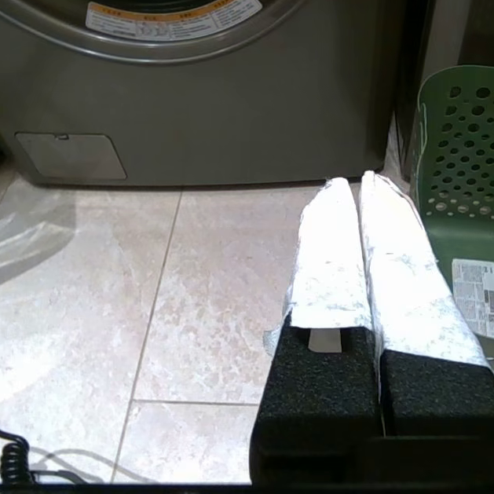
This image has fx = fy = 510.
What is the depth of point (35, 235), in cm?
87.7
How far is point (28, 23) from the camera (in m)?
0.669
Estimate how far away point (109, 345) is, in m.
0.753
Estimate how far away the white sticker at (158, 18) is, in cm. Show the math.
Physical size: about 24.2 cm
Edge pixels: (87, 27), (261, 7)
Apparent size = sqrt((261 - 87)^2 + (27 - 7)^2) = 175 px
Depth = focal length * physical size / apparent size = 510 * 24.2 / 175 = 70.5 cm
